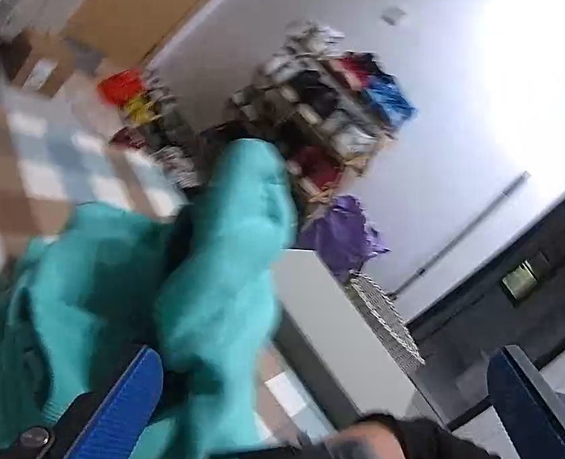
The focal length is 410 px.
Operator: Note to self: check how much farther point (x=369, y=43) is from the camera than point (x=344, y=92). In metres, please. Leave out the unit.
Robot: 0.24
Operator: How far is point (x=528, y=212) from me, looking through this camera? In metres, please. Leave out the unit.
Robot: 1.44
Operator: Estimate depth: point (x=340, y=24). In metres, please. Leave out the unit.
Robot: 1.78
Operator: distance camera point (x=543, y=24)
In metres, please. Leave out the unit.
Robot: 1.41
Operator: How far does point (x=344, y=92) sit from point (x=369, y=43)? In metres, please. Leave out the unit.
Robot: 0.44
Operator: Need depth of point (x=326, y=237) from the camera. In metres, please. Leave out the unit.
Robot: 1.47
